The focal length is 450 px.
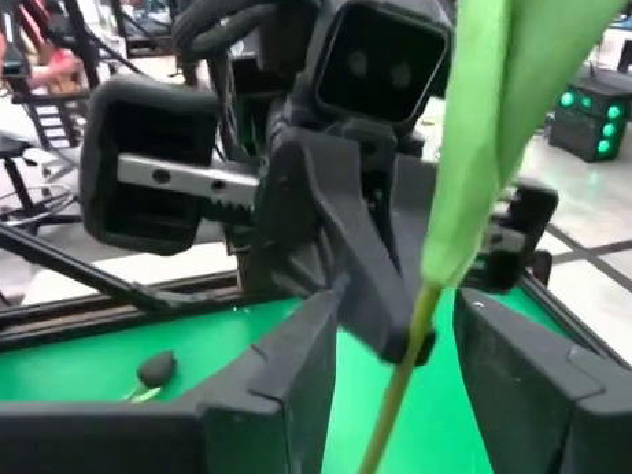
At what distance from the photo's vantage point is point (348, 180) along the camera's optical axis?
149mm

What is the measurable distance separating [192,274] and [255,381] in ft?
2.23

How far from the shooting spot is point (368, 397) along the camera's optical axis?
49.9 cm

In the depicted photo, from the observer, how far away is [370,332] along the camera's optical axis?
4.77 inches

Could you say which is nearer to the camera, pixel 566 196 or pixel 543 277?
pixel 543 277

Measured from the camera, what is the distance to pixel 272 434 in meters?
0.06

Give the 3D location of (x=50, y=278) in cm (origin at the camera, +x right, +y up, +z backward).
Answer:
(-42.7, -6.8, -74.4)

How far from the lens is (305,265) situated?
6.34 inches

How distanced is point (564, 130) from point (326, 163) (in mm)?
3693

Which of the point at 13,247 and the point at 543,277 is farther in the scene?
the point at 543,277

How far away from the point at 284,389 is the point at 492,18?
0.08 meters

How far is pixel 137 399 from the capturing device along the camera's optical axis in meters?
0.51

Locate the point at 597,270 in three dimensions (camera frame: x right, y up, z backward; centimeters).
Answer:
(131.0, -15.6, -197.9)

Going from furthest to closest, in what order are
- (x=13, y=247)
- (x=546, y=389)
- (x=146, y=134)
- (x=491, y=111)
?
(x=13, y=247)
(x=146, y=134)
(x=491, y=111)
(x=546, y=389)

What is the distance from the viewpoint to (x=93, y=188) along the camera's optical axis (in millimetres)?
166

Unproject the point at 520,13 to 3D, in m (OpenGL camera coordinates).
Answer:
(0.040, 0.044, -0.084)

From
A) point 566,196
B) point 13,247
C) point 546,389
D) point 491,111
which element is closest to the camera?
point 546,389

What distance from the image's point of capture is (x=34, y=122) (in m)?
1.91

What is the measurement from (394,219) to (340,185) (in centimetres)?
2.1

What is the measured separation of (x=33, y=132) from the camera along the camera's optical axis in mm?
1967

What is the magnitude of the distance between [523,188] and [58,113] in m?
2.13

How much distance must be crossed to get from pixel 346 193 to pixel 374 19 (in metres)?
0.07

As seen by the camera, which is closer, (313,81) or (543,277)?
(313,81)
